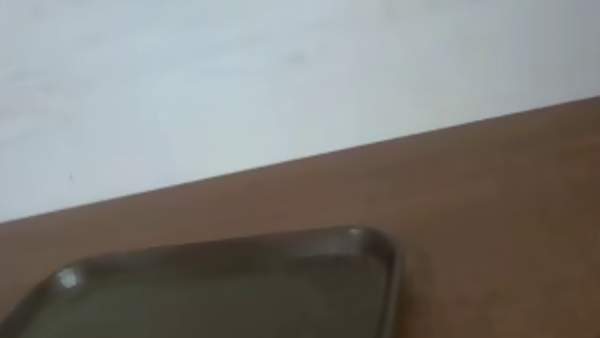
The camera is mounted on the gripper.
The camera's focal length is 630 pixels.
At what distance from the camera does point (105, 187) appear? Approximately 0.679 meters
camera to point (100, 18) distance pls Approximately 0.604 meters
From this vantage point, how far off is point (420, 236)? Approximately 0.455 meters
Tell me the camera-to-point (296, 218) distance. Approximately 0.532 meters
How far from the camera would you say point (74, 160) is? Approximately 0.668 meters
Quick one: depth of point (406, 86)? Approximately 0.609 meters
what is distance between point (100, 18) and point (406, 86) Approximately 0.294 meters
